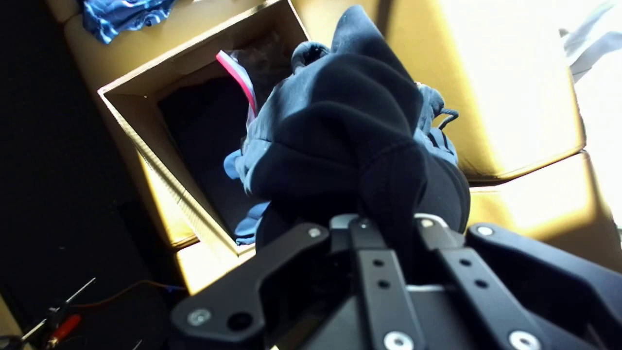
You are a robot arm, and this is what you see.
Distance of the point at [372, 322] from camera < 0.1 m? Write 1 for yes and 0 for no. 1
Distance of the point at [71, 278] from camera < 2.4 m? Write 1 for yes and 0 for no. 1
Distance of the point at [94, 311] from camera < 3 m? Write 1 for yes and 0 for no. 1
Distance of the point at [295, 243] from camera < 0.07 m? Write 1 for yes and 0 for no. 0
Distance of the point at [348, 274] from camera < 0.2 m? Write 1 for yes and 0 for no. 1
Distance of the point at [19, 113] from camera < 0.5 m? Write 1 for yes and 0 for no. 0
